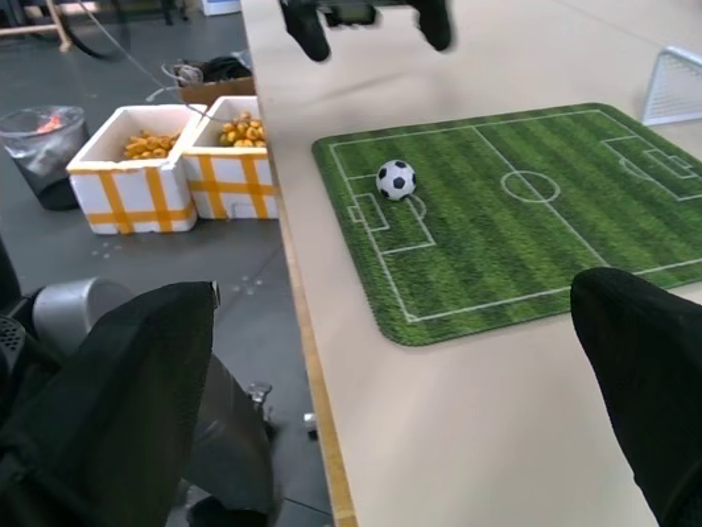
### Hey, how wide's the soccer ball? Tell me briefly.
From the image, the width of the soccer ball is estimated at 2.2 cm.

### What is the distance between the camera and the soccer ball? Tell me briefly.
Seen from the camera, the soccer ball lies at a depth of 29.9 cm.

